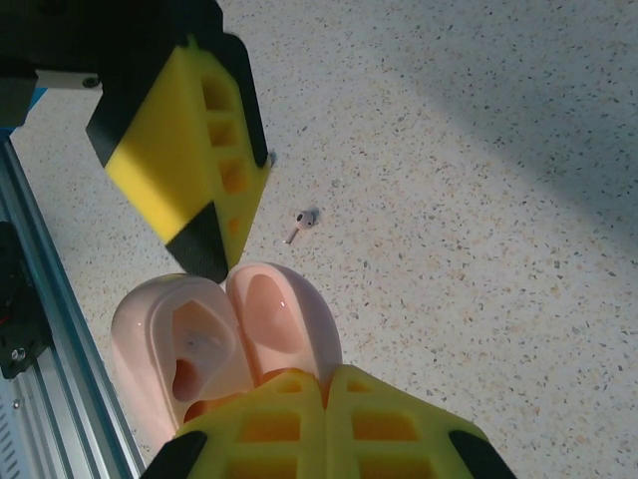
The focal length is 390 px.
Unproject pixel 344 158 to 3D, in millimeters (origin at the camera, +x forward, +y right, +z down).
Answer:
(320, 20, -70)

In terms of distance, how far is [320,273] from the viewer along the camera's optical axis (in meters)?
0.304

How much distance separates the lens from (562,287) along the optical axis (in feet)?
0.771

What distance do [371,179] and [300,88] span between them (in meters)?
0.120

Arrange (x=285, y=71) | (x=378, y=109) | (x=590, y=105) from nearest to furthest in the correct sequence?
(x=590, y=105) → (x=378, y=109) → (x=285, y=71)

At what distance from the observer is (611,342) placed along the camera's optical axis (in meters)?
0.219

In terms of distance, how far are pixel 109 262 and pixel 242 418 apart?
0.397 m

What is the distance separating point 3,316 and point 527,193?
20.74 inches

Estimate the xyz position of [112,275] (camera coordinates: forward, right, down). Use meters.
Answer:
(0.400, -0.215, 0.033)

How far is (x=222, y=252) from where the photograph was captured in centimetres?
10.7

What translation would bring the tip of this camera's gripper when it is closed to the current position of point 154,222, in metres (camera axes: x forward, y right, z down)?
(0.028, -0.053, -0.041)

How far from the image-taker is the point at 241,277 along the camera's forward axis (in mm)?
96

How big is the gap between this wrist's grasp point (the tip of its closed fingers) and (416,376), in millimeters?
184

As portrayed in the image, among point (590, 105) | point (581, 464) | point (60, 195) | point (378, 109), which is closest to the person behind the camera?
point (581, 464)

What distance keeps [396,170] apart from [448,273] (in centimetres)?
8.9

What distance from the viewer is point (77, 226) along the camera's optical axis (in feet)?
1.458

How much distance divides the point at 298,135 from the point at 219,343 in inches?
10.86

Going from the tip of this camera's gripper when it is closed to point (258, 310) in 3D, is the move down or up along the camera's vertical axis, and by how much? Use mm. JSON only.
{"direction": "up", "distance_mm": 18}

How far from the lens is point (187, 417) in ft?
0.293

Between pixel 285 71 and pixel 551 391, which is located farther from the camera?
pixel 285 71

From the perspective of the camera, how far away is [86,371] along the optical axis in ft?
1.262

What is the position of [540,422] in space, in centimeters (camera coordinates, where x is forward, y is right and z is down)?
(22.4, 12.8, 10.4)

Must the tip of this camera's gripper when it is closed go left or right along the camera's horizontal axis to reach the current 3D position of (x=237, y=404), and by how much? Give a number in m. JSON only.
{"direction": "left", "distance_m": 0.017}

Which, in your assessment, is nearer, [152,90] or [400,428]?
[400,428]

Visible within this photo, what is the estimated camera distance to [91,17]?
0.104 m

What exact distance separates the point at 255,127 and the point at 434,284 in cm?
18.5
